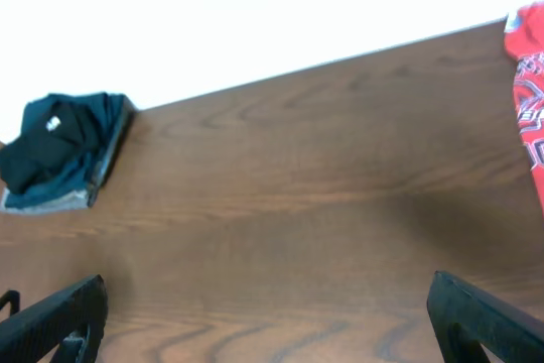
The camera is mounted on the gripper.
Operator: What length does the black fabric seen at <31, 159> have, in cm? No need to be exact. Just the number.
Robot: 24
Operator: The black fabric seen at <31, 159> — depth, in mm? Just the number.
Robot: 705
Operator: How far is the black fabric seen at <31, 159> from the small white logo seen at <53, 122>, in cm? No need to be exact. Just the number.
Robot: 9
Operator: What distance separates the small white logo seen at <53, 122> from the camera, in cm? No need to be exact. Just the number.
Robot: 72
